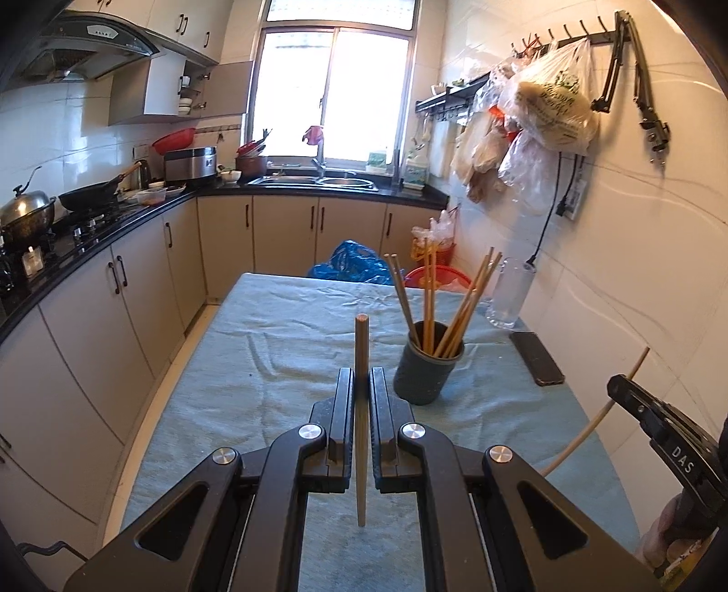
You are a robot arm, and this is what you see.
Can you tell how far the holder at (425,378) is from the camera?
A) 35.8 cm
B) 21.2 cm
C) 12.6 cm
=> A) 35.8 cm
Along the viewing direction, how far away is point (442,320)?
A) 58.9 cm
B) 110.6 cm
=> A) 58.9 cm
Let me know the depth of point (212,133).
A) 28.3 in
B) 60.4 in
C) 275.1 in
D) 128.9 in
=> B) 60.4 in
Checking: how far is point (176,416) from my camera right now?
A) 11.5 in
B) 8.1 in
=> A) 11.5 in
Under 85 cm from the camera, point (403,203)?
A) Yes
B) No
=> B) No
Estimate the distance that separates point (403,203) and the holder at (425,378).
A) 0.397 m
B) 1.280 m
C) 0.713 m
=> B) 1.280 m
